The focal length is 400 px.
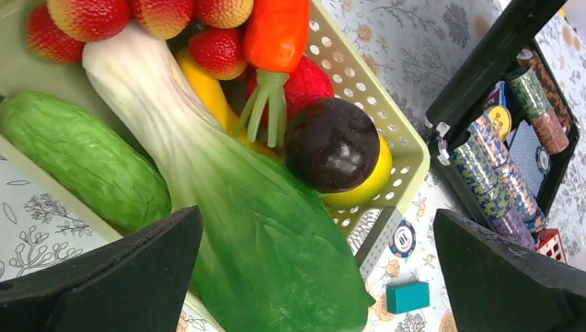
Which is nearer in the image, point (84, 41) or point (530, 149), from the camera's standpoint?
point (84, 41)

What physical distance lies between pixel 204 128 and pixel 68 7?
0.090 meters

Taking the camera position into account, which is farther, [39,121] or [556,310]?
[39,121]

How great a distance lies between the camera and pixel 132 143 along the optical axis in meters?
0.272

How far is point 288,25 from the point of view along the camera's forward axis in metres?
0.252

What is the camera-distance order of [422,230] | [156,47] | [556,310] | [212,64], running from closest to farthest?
[556,310]
[156,47]
[212,64]
[422,230]

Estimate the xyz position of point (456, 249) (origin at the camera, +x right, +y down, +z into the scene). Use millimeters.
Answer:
(52, 26, 121)

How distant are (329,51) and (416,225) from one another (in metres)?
0.224

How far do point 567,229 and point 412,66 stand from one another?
407 millimetres

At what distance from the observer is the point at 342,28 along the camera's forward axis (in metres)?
0.407

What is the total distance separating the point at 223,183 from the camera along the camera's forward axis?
226 mm

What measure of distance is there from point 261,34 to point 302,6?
0.033 meters

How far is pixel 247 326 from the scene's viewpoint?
0.659ft

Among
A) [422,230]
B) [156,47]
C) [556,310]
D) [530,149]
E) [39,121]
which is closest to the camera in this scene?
[556,310]

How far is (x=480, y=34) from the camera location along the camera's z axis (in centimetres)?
54.4

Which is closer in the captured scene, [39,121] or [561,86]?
[39,121]

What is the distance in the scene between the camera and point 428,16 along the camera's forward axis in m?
0.486

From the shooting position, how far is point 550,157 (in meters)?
0.554

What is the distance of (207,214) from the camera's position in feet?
0.732

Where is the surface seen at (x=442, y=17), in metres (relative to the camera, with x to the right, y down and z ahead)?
(0.195, -0.193, 0.501)

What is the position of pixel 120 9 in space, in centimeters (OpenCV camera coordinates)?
(-9.3, -8.4, 21.9)

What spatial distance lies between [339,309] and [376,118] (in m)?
0.170
